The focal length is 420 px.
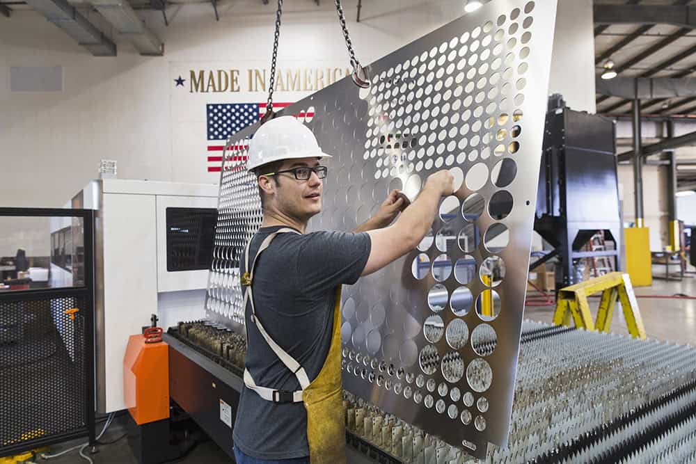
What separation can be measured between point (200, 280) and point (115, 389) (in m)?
0.90

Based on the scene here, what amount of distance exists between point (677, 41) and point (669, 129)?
262 inches

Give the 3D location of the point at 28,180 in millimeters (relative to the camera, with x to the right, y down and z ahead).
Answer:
(-5048, -813, 6703)

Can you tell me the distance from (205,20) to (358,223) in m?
6.92

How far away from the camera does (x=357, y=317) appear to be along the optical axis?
1.52 m

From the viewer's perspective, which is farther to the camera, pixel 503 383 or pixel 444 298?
pixel 444 298

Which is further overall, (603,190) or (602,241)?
(602,241)

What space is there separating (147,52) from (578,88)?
7.55 m

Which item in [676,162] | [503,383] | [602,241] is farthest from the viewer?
[676,162]

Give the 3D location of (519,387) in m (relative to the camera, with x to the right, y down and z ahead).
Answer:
(0.60, 0.54, 1.48)

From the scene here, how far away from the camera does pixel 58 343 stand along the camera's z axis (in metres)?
2.76

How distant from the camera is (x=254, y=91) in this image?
265 inches

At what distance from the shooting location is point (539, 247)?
29.6 feet

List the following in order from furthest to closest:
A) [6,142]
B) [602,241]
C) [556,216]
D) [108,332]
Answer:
[602,241] → [6,142] → [556,216] → [108,332]

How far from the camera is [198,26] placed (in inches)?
277

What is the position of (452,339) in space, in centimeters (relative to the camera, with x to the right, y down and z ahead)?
(30, 31, 122)

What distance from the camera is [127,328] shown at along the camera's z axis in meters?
2.91

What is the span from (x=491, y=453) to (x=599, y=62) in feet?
42.1

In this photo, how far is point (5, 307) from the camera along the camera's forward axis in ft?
8.37

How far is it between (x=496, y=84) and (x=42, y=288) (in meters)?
2.91

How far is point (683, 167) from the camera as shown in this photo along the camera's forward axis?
18047 mm

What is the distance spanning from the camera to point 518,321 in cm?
98
